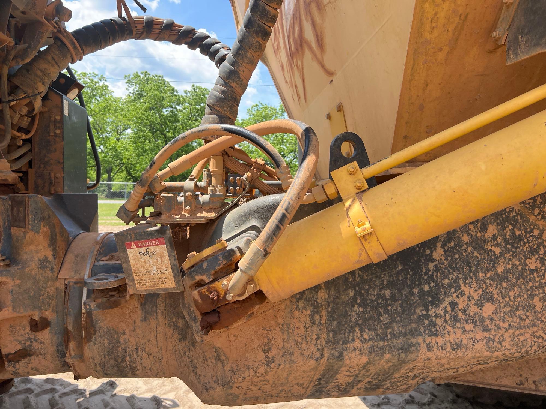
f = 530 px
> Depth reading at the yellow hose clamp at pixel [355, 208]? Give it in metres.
1.22 m
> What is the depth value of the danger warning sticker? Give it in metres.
1.34 m
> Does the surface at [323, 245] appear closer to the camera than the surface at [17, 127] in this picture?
yes
